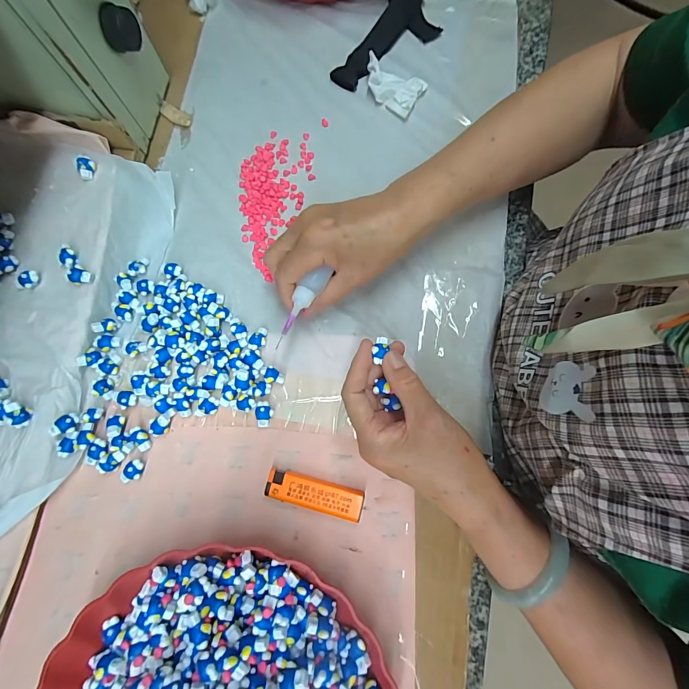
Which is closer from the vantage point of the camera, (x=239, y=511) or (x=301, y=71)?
(x=239, y=511)

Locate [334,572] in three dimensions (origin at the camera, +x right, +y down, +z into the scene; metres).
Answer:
(-0.008, 0.183, 0.273)

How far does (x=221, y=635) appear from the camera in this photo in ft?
0.762

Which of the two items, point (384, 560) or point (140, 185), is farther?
point (140, 185)

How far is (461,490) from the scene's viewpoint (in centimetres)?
21.6

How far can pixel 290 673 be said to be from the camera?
227 millimetres

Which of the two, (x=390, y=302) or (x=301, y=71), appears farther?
(x=301, y=71)

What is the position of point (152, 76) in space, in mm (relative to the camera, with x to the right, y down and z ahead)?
(-199, -278, 354)

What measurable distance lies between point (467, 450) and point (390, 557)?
0.125 metres

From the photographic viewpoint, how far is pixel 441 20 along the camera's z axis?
0.399 metres

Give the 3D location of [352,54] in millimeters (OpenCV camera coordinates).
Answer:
(9, -319, 376)

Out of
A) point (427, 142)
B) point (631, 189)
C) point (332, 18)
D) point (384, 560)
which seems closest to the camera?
point (631, 189)

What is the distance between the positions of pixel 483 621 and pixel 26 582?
0.372 meters

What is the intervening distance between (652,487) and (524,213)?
0.919ft

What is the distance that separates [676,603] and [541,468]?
77 mm

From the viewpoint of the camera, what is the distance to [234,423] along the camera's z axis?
0.303m

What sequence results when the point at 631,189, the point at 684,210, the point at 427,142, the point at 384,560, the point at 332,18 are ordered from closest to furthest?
the point at 684,210, the point at 631,189, the point at 384,560, the point at 427,142, the point at 332,18

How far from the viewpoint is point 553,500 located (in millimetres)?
208

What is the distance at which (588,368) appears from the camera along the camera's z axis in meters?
0.187

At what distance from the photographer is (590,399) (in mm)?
182

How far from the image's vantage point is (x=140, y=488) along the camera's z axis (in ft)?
0.969

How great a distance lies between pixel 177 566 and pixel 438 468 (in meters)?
0.209

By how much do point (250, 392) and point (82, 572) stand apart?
19.9 centimetres
